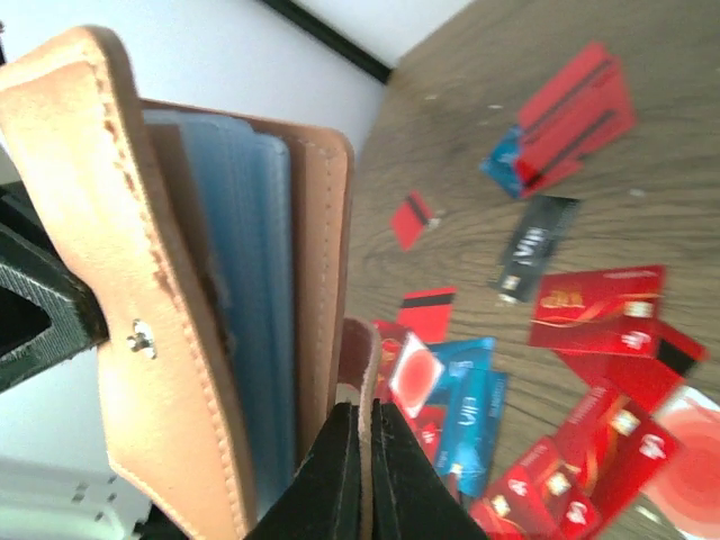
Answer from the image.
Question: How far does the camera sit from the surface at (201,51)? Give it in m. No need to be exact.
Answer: 0.77 m

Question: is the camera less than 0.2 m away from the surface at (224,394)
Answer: yes

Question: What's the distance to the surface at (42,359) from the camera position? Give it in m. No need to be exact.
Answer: 0.13 m

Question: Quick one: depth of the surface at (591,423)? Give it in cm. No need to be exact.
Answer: 25 cm

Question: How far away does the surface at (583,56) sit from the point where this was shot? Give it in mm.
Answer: 376 mm

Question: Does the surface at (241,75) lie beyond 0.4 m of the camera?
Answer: yes

